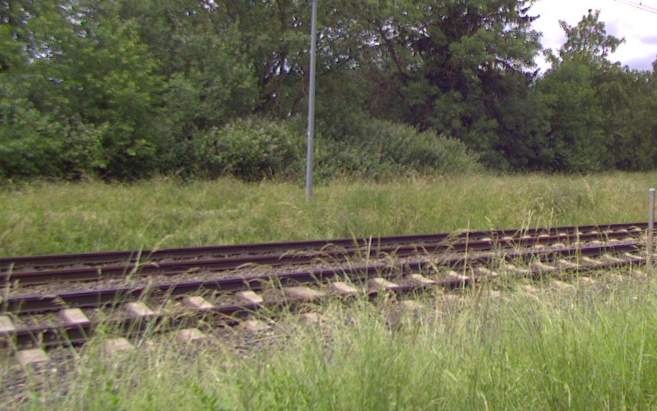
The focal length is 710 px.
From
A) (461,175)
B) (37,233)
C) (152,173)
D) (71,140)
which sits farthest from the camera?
(461,175)

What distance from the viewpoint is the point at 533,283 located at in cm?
942

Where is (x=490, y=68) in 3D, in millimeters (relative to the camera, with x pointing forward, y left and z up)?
(38819, -9071, 7382)

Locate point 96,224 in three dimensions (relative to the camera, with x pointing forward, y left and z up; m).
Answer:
(15.24, 4.59, -0.35)

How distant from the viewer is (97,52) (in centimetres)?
2296

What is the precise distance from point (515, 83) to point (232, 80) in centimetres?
2081

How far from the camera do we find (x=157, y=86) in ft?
80.3

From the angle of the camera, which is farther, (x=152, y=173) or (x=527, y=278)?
(x=152, y=173)

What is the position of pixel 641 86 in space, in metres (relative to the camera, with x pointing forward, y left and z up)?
(61.56, -28.51, 10.44)

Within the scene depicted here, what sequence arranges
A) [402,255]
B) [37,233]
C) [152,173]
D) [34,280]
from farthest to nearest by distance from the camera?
[152,173] → [37,233] → [402,255] → [34,280]

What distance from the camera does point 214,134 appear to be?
25.0 m

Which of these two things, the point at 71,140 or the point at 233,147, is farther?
the point at 233,147

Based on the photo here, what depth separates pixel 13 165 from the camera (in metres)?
21.8

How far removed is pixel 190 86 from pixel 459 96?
21039 millimetres

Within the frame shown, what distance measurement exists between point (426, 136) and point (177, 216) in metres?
21.4

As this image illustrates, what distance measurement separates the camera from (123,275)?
1009 centimetres

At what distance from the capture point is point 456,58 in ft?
129

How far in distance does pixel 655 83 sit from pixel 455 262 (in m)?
57.0

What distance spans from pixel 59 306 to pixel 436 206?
13.6m

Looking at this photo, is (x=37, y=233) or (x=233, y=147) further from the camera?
(x=233, y=147)

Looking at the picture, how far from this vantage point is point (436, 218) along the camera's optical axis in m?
19.9

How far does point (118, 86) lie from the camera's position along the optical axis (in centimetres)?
2291

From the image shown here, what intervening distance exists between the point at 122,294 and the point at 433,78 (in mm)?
35912
